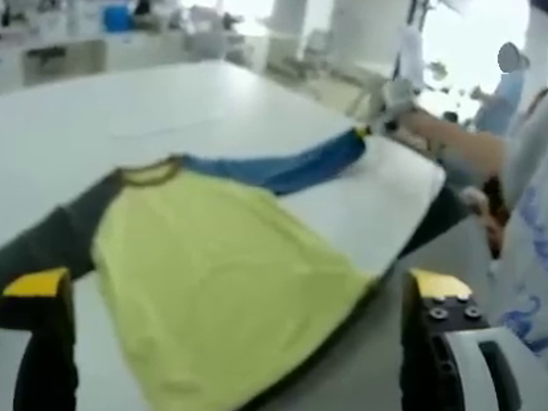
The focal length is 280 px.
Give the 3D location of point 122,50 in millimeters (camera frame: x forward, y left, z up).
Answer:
(1889, 1285, 1297)

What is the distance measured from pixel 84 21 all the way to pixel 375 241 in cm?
258.5

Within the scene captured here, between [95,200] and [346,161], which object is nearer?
[95,200]

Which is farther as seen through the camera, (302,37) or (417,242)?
(302,37)

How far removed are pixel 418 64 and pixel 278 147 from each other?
2.530 ft

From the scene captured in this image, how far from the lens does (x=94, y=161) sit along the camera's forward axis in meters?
0.486

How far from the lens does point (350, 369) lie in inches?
11.73

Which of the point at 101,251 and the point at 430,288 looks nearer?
the point at 430,288

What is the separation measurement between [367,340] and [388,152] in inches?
24.22

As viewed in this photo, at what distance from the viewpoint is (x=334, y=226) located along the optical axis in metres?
0.500

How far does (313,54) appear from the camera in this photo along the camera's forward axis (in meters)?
3.629

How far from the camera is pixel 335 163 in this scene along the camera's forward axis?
639 mm

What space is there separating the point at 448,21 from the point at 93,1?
4.379 metres

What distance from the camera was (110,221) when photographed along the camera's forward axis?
38.3cm

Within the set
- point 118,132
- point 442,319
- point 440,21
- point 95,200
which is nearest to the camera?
point 442,319

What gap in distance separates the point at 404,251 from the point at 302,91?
350.2 centimetres

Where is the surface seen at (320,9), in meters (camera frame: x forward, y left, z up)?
(3.777, -0.885, 3.137)

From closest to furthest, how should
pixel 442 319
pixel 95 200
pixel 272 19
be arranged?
pixel 442 319 < pixel 95 200 < pixel 272 19

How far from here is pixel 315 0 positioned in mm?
3587

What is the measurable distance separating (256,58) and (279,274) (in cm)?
312.0

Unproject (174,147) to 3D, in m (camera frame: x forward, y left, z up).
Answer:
(0.593, 0.223, 0.127)

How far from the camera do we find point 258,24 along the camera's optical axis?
14.446 ft

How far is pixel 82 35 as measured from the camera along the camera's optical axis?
1637 millimetres
